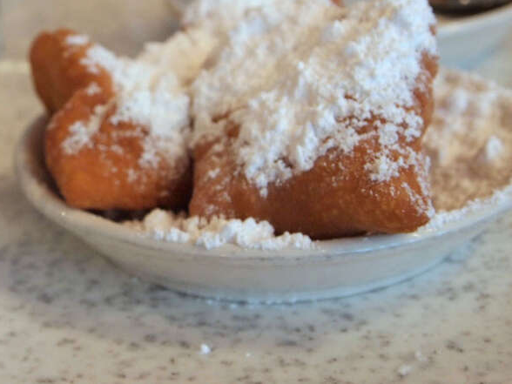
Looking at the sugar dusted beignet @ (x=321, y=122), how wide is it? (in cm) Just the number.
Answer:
7.0
